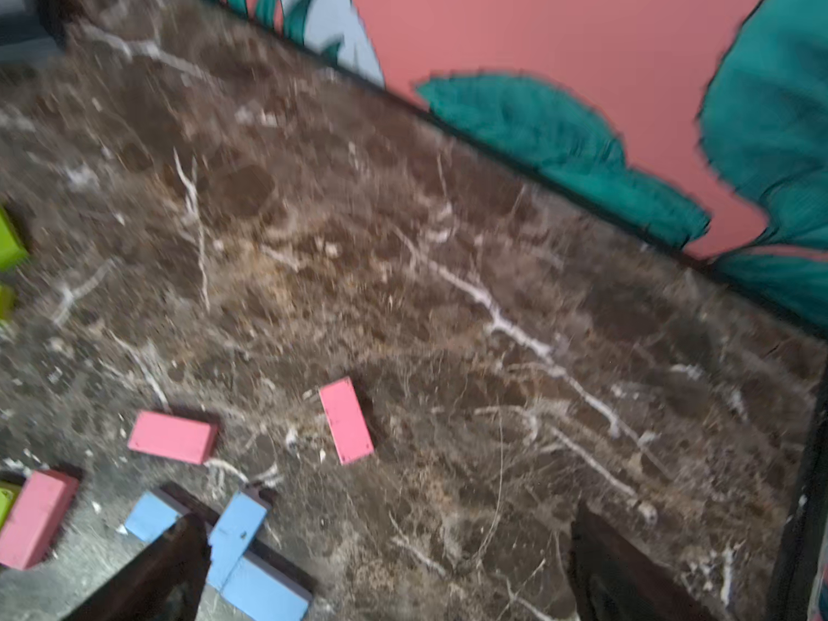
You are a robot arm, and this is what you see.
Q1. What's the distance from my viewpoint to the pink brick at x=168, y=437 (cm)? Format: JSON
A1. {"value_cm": 29.7}

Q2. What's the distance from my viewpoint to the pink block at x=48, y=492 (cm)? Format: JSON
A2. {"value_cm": 28.3}

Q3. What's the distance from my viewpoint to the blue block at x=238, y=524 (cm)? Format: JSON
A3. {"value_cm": 28.2}

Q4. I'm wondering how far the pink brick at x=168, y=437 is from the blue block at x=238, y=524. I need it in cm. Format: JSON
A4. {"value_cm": 8.5}

